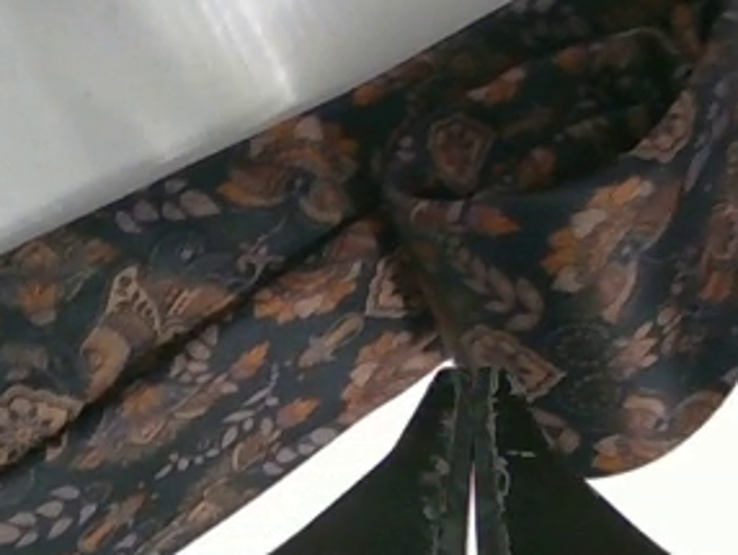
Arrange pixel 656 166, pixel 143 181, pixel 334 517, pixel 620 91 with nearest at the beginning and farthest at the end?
pixel 334 517, pixel 656 166, pixel 143 181, pixel 620 91

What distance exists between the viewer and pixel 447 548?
8.0 cm

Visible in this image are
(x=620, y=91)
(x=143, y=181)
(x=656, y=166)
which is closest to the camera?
(x=656, y=166)

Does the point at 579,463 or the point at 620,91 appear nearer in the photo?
the point at 579,463

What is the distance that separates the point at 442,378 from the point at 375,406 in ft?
0.23

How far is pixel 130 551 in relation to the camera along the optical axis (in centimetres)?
18.9

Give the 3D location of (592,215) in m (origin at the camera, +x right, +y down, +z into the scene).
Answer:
(0.034, -0.009, 0.143)

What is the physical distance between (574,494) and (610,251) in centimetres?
6.3

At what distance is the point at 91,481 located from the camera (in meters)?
0.17

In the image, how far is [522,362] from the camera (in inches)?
6.32

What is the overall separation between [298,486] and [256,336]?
0.136ft

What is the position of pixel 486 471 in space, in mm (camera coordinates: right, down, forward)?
(12, 20, 99)

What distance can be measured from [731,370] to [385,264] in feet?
0.22

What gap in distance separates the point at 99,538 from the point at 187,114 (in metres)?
0.08

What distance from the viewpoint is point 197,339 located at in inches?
6.94

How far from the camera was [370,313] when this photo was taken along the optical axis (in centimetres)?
19.3

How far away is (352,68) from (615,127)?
0.06 metres

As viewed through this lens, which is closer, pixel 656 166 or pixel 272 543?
pixel 656 166

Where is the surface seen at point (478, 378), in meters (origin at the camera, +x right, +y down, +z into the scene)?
(0.016, 0.015, 0.138)

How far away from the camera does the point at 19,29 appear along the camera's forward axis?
15.2 centimetres

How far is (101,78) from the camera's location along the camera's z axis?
6.28 inches

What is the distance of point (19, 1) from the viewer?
15.0 cm

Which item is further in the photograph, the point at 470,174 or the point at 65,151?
the point at 470,174
